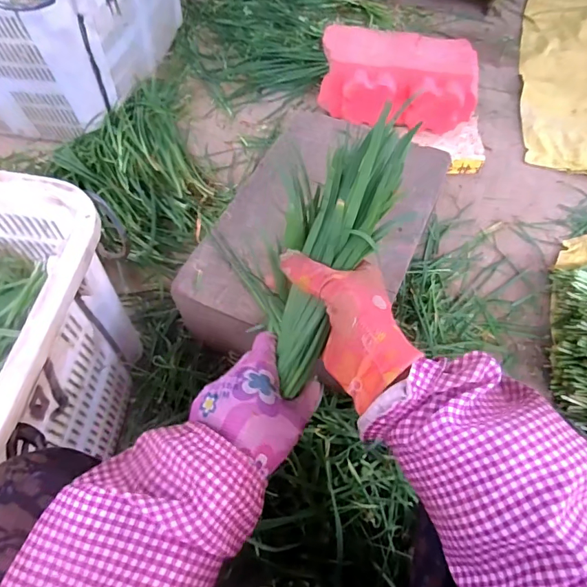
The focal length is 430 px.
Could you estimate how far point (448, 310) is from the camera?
0.81 metres

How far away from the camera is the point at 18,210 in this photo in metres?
0.54

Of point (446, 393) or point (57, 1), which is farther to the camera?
point (57, 1)

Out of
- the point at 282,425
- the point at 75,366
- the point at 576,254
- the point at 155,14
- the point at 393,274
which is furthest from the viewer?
the point at 155,14

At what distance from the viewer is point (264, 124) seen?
1095mm

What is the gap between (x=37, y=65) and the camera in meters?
0.86

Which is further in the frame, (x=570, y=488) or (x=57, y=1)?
(x=57, y=1)

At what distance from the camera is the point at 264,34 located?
1.22 m

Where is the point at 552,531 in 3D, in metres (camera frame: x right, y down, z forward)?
(0.145, 0.134, 0.239)

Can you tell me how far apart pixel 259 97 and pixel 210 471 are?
1073mm

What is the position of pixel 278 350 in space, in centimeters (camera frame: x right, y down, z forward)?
(-1.2, 4.7, 36.0)

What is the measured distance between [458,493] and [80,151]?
3.155 ft

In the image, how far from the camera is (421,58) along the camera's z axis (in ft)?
3.07

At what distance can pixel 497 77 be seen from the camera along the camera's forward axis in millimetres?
1184

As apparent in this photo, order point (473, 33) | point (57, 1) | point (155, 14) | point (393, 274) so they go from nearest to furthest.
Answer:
point (393, 274), point (57, 1), point (155, 14), point (473, 33)

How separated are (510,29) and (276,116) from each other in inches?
32.02

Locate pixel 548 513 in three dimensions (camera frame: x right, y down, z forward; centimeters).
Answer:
(14.5, 12.5, 24.2)

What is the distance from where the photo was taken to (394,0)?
140.4cm

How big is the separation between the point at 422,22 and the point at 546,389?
1.18m

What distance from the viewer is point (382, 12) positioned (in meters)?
1.30

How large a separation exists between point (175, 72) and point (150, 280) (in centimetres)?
65.5

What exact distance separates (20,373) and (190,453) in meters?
0.20
